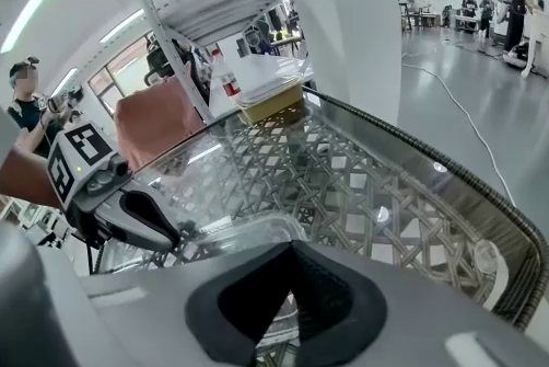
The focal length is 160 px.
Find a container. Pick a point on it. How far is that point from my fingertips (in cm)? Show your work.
Where the fingertips would meet: at (283, 239), depth ≈ 10.7 cm
Container: at (258, 103), depth ≈ 34.8 cm
Forward = object depth - fingertip depth = 34.8 - 10.7 = 24.1 cm
Right of the fingertips ≈ -7.0 cm
Down from the fingertips ≈ -18.2 cm
Total distance = √(forward² + right² + down²) = √(24.1² + (-7.0)² + (-18.2)²) = 31.0 cm
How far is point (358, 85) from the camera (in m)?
0.46
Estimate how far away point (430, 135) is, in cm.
67.2
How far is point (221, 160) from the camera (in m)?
0.32
